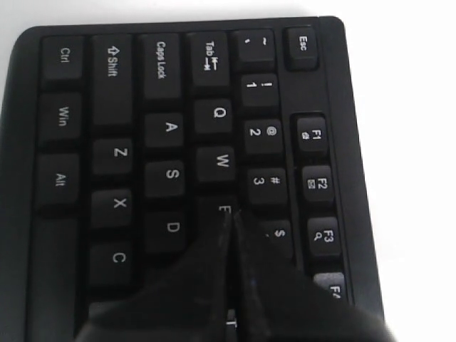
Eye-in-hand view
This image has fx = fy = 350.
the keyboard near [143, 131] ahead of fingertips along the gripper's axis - 26 mm.
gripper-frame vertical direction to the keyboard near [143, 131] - Up.
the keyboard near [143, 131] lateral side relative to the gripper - Left.
